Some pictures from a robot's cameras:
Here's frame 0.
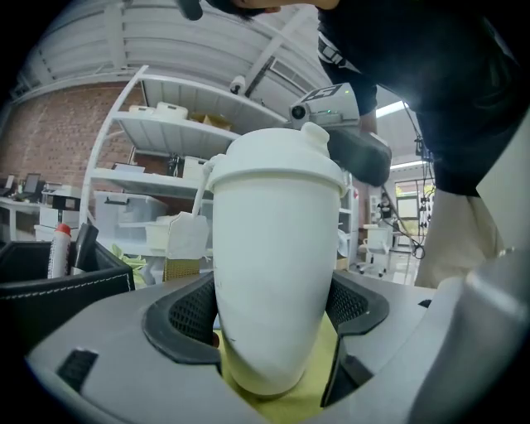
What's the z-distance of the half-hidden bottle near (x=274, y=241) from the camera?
5.0cm
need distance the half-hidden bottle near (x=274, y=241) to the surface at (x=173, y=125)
105.9cm
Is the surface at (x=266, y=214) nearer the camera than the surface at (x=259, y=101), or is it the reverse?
The surface at (x=266, y=214)
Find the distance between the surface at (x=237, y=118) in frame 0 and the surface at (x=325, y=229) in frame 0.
150.6cm
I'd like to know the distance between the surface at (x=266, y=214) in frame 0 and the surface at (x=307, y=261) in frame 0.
2.9cm
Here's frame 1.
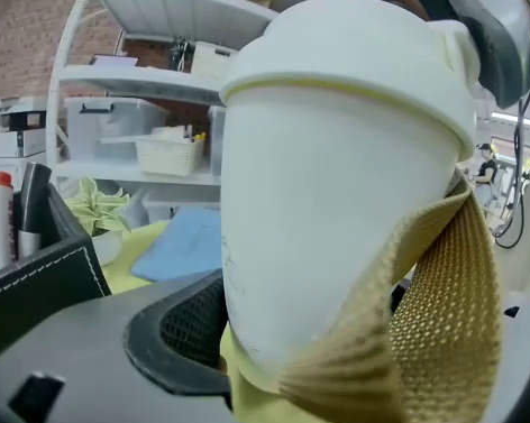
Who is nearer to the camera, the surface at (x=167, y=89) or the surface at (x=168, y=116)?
The surface at (x=167, y=89)
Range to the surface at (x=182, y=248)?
21.9cm
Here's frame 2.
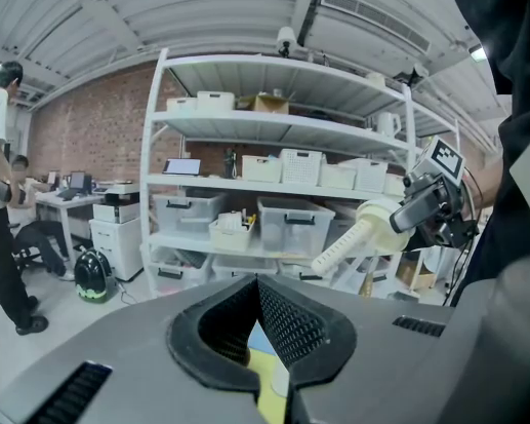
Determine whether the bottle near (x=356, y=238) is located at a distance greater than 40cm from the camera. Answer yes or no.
No
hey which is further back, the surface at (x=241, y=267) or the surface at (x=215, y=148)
The surface at (x=215, y=148)
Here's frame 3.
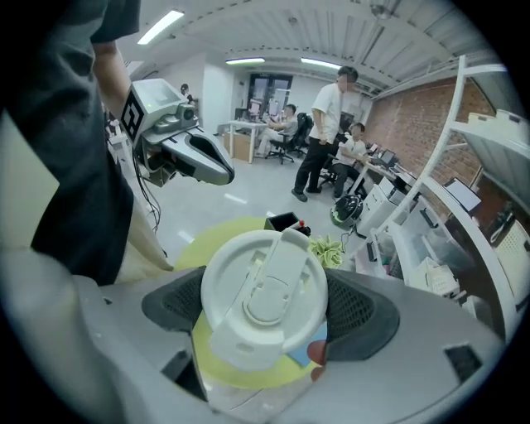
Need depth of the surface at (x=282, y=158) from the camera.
272.5cm
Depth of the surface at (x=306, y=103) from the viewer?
357.2cm
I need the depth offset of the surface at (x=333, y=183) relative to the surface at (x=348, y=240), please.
98.8cm
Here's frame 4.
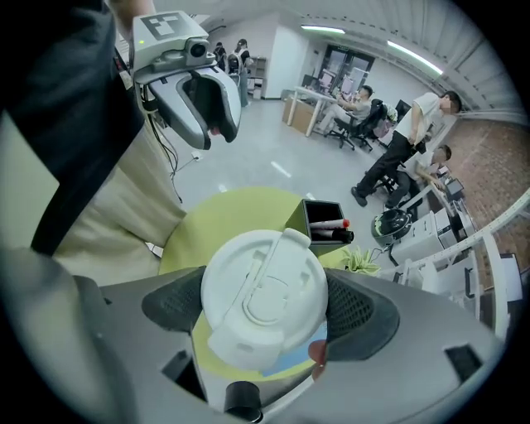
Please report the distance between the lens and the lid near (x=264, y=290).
6.1cm
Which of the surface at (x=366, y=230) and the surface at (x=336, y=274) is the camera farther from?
The surface at (x=366, y=230)
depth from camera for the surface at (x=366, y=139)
267.4cm
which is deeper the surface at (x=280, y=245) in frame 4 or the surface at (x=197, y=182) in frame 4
The surface at (x=197, y=182) in frame 4
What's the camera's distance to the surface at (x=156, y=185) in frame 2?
143.6cm
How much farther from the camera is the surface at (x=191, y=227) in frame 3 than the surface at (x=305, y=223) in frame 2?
37.5cm
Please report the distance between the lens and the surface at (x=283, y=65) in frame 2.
76.6cm
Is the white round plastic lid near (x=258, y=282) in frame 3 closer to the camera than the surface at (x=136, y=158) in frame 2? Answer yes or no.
Yes
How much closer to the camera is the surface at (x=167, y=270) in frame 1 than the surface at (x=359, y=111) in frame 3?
274.1cm
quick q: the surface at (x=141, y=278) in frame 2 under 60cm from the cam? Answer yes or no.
No
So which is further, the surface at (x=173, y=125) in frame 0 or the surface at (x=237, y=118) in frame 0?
The surface at (x=237, y=118) in frame 0
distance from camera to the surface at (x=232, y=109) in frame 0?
99.7cm
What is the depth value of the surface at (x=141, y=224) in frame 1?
81.8cm
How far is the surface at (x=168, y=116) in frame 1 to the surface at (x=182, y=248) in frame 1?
127.8cm
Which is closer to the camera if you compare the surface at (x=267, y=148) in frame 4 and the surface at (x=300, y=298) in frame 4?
The surface at (x=300, y=298) in frame 4
